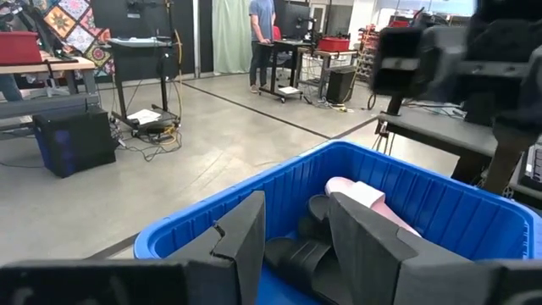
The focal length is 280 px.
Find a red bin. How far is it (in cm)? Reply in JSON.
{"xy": [19, 50], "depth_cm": 201.3}
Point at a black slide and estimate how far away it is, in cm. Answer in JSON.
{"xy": [301, 261], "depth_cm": 54.3}
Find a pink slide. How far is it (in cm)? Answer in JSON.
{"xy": [358, 191], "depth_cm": 64.3}
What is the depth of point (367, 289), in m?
0.074
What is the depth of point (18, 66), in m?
1.976
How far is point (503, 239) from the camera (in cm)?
51.2
